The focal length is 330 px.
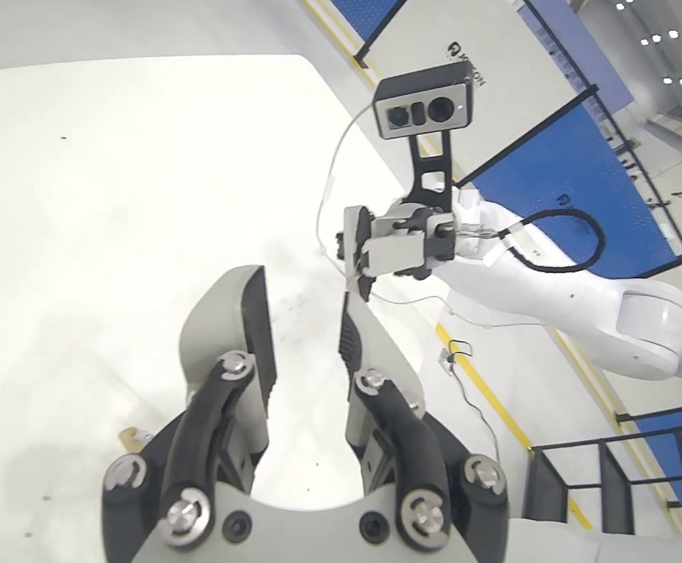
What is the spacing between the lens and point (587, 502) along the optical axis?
2401 mm

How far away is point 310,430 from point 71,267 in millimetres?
284

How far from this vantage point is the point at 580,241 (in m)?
2.874

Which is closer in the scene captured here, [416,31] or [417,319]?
[417,319]

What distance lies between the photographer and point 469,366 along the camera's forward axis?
2.056m

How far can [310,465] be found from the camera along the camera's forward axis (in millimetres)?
336

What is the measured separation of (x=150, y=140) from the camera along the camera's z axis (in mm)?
358

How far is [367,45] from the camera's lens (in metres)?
2.815

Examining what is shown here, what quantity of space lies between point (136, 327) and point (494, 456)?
83.58 inches

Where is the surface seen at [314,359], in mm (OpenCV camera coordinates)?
(-33, 94, 392)

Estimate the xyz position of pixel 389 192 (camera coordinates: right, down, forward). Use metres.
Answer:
(0.102, -0.191, 0.722)

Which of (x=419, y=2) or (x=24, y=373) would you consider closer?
(x=24, y=373)

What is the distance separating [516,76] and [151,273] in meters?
3.078

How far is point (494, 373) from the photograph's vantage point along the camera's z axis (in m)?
2.212

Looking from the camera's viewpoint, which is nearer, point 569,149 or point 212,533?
point 212,533

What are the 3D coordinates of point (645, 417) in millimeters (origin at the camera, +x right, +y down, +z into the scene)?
(3274, 1446, 3468)

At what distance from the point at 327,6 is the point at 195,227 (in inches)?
130.25

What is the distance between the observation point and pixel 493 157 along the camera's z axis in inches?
113.99

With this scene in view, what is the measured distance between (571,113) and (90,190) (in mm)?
3135

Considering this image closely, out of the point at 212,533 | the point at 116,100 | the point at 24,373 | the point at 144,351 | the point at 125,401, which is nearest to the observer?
the point at 212,533

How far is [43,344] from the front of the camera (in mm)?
220

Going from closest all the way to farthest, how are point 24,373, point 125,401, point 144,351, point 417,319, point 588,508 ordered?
point 24,373, point 125,401, point 144,351, point 417,319, point 588,508

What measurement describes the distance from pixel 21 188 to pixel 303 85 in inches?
21.44
